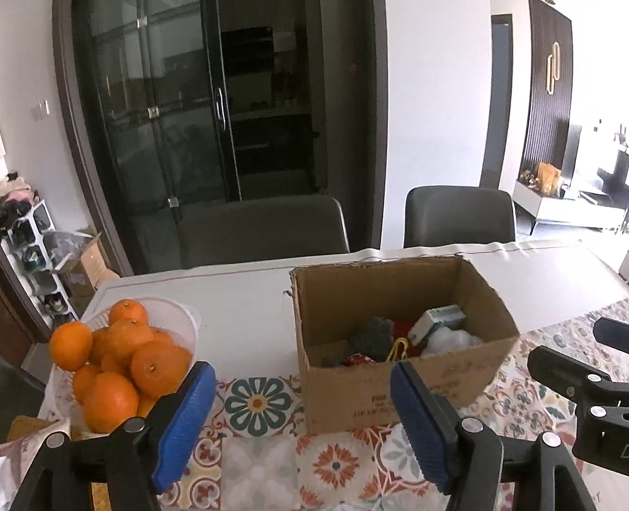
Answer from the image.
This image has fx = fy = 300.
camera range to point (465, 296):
14.5 inches
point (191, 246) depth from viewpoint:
24.5 inches
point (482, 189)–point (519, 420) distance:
24.3 inches
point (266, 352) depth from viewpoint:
17.0 inches
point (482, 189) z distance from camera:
28.5 inches
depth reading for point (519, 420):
11.8 inches
